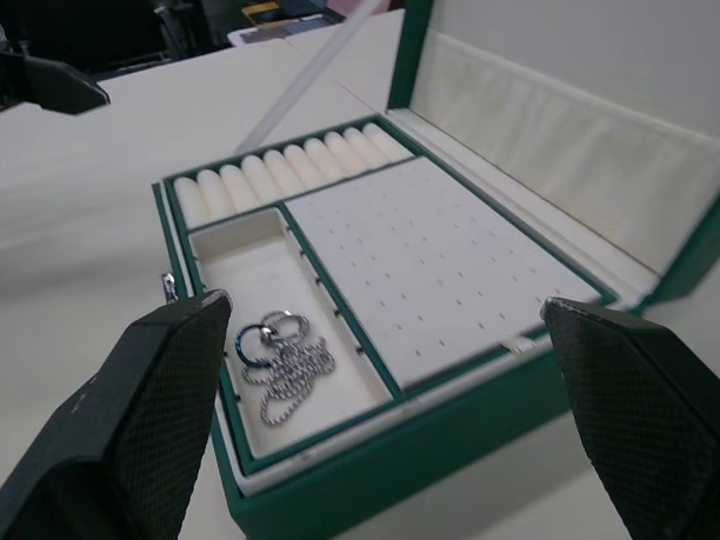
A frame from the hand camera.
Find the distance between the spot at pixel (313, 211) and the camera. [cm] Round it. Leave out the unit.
24
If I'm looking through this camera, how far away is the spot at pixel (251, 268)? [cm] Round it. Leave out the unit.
24
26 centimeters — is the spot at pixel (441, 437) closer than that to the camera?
Yes.
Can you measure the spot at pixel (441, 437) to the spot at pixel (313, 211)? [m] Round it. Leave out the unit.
0.13
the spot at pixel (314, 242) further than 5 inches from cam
Yes.
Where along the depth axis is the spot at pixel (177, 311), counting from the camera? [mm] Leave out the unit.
83
